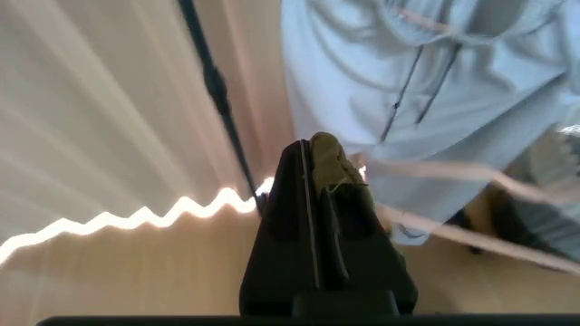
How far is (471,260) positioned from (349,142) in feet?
2.74

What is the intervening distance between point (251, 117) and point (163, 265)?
2.400 ft

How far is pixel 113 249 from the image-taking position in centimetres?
125.8

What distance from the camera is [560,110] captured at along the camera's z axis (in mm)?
361

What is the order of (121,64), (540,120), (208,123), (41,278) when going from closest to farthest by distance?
(540,120), (121,64), (208,123), (41,278)

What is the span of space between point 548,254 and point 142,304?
4.620ft

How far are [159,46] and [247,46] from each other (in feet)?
0.65

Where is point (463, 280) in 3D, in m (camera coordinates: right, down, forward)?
(0.652, 0.425, 1.072)

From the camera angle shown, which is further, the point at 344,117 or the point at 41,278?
the point at 41,278

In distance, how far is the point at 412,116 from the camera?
492 mm

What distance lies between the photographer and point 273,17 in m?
0.59

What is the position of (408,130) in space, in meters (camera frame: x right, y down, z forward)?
(0.217, -0.058, 0.521)

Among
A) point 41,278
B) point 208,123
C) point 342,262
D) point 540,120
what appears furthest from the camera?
point 41,278

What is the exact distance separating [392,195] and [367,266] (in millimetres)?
750

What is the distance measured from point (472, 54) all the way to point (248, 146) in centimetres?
76.2

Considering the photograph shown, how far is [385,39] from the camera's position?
454mm

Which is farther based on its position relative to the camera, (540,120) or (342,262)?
(540,120)

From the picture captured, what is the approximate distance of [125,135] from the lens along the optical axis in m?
0.84

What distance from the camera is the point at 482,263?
1089 millimetres

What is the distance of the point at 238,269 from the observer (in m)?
1.17

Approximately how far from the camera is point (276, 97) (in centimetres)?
81.3

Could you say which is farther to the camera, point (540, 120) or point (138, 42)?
point (138, 42)

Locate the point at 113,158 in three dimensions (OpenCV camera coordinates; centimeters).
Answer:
(-52.8, -1.5, 92.1)
